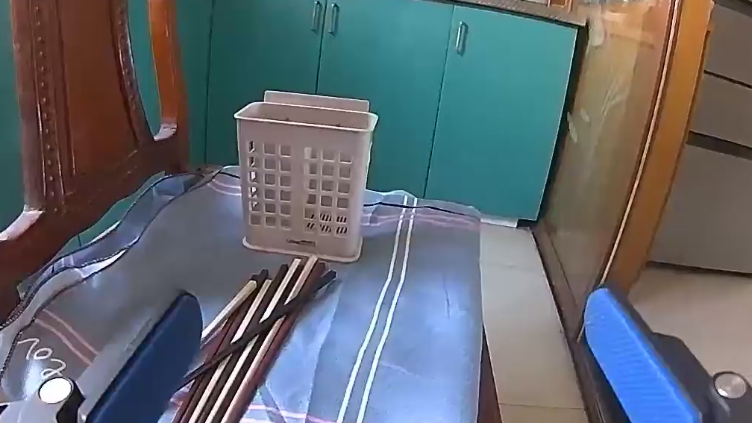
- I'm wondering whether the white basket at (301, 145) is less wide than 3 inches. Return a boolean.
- false
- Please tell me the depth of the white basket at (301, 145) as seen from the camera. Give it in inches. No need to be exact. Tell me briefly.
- Measured from the camera, the white basket at (301, 145) is 18 inches away.
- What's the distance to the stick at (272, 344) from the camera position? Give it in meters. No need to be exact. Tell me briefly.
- From the lens, the stick at (272, 344) is about 0.35 meters away.
